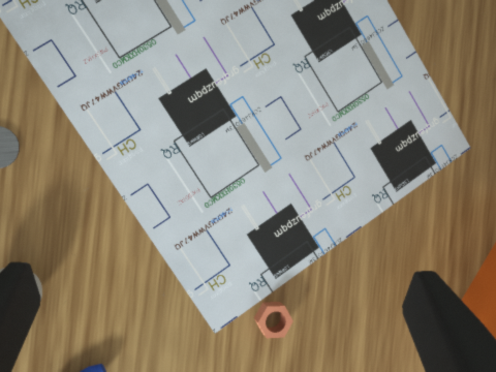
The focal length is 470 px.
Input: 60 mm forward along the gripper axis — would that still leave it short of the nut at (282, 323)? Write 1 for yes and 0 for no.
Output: 1
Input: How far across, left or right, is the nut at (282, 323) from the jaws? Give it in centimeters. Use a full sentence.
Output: The left/right displacement of the nut at (282, 323) relative to the tool tip is 3.7 cm right.
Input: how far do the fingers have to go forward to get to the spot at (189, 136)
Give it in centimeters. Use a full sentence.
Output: To be level with the spot at (189, 136), the gripper must still advance 16.2 cm.
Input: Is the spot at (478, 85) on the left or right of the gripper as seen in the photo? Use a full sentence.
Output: To line up with the spot at (478, 85), the gripper must shift right.
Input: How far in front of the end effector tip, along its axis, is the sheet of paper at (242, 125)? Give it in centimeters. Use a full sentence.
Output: The axial distance from the jaws to the sheet of paper at (242, 125) is 17.2 cm.
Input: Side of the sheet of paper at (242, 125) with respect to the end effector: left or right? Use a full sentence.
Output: For alignment with the sheet of paper at (242, 125), the direction of travel is right.
